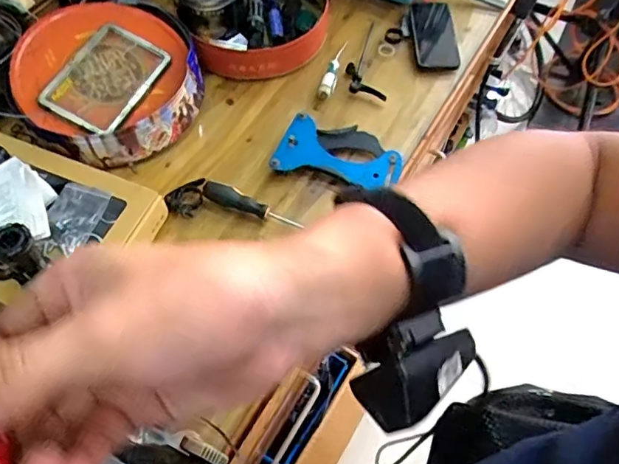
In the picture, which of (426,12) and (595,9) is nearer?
(426,12)

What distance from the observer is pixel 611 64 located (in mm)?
2182

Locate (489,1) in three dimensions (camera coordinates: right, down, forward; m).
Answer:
(0.367, -0.471, 1.069)

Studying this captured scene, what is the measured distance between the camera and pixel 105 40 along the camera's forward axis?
33.08 inches

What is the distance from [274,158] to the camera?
2.676 ft

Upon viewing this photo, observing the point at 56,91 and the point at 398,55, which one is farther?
the point at 398,55

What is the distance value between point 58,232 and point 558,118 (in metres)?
2.064

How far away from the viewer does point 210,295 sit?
178 mm

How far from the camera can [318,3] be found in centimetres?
101.8

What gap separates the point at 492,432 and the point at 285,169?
499 mm

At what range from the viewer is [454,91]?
3.198ft

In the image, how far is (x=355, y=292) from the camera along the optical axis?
0.214m

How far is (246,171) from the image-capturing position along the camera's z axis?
0.832 metres

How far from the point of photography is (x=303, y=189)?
81.8 cm

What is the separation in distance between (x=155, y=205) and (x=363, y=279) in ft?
1.934

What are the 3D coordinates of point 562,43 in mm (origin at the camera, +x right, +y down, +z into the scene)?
(1071, -798, 2232)

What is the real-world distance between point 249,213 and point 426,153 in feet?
1.364

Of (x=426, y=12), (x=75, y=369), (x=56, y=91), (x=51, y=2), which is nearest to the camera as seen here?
(x=75, y=369)

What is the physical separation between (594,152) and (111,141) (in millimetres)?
655

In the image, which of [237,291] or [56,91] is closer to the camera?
[237,291]

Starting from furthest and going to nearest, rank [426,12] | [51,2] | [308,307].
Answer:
[426,12] → [51,2] → [308,307]

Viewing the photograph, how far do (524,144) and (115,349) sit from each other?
0.256 m

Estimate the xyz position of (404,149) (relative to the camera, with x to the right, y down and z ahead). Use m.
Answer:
(0.166, -0.145, 0.923)
